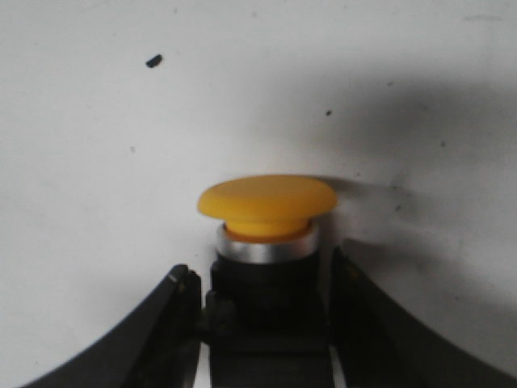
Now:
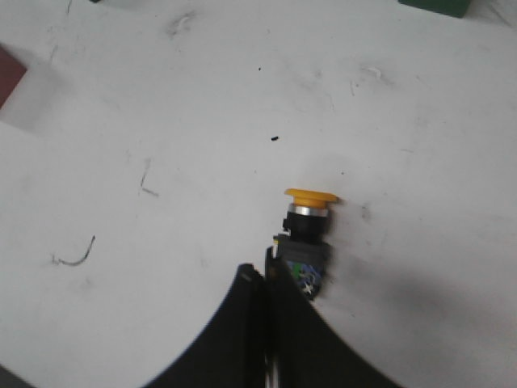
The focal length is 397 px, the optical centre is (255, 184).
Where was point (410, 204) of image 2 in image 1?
[515, 160]
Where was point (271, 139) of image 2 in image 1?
[148, 64]
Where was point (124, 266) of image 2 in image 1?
out of view
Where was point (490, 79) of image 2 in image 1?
out of view
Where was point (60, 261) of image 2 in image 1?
out of view
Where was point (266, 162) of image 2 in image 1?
[151, 122]
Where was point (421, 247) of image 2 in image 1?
out of view
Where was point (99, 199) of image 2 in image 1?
out of view
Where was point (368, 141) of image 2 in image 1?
[382, 15]
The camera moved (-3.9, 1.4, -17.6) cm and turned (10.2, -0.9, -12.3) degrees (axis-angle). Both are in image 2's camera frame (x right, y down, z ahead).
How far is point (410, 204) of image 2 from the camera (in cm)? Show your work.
Match in image 1: (515, 160)
Lens distortion: small
Corrected for the turn = (515, 160) rotated by (-10.2, 0.9, 12.3) degrees = (520, 289)
Disparity in x = 520 - 410 = 110 px
Pixels from centre = 520 - 255 = 265 px
Depth = (focal length · move right - pixels from centre · move ahead) / disparity = (397 · (-3.9) - 265 · (-17.6)) / 110 = (-1548.3 - (-4664)) / 110 = 3115.7 / 110 = 28.3 cm
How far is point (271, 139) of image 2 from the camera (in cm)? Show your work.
Match in image 1: (148, 64)
Lens distortion: small
Corrected for the turn = (148, 64) rotated by (-10.2, 0.9, 12.3) degrees = (178, 120)
Disparity in x = 178 - 271 = -93 px
Pixels from centre = 178 - 255 = -77 px
Depth = (focal length · move right - pixels from centre · move ahead) / disparity = (397 · (-3.9) - (-77) · (-17.6)) / (-93) = (-1548.3 - 1355.2) / (-93) = -2903.5 / (-93) = 31.2 cm
